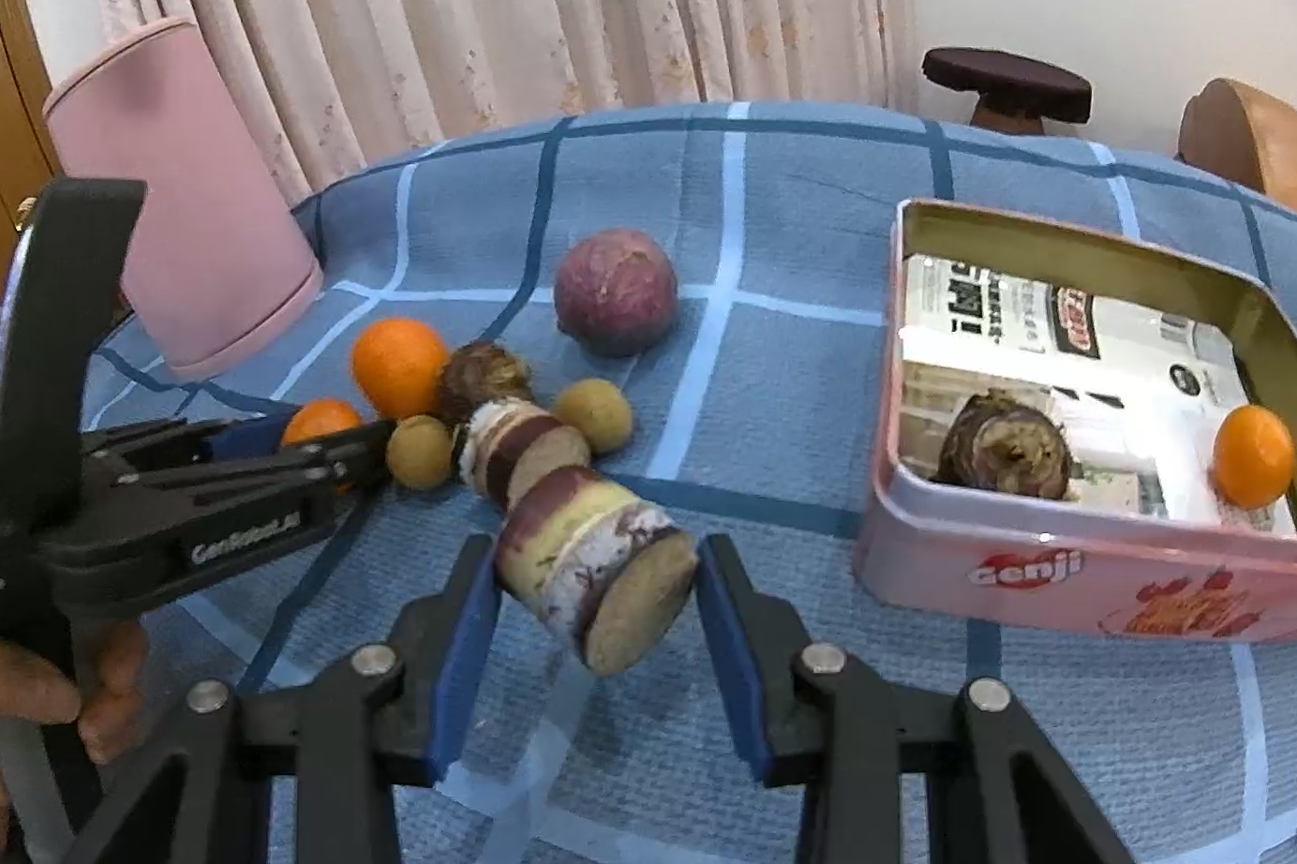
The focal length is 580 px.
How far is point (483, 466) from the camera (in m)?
0.169
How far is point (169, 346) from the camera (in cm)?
31.0
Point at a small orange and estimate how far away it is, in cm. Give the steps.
Pixel: (400, 359)
Opposite edges: (384, 416), (408, 319)
Size in the image = sqrt((408 - 384)^2 + (416 - 319)^2) = 100 px
True size ≈ 3.8 cm
Depth = focal length * true size / size in the image = 580 * 3.8 / 100 = 22.0 cm
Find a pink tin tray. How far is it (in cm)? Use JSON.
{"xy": [1024, 561], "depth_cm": 10.1}
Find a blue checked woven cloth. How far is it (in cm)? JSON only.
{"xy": [598, 837], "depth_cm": 10.5}
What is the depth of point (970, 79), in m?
1.300
